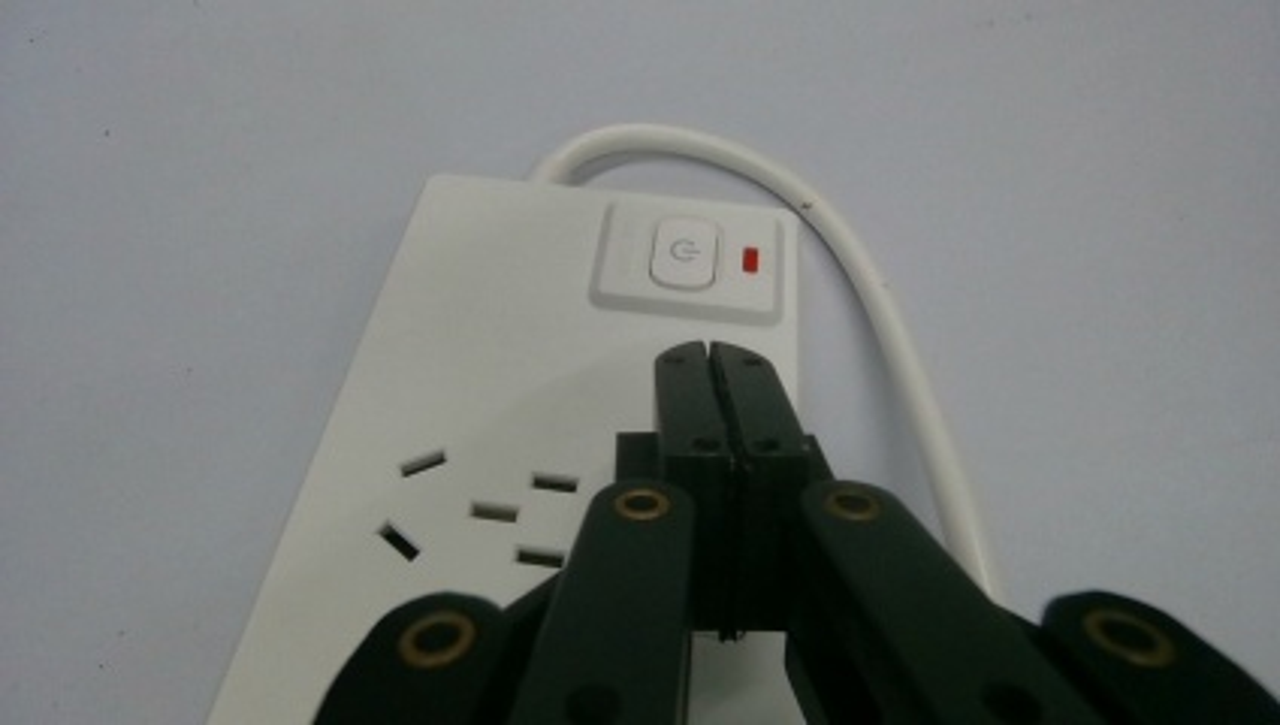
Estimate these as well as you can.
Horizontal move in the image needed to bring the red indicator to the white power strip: left.
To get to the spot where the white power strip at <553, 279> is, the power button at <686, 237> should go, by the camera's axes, 2.7 cm left, 0.9 cm down and 0.3 cm back.
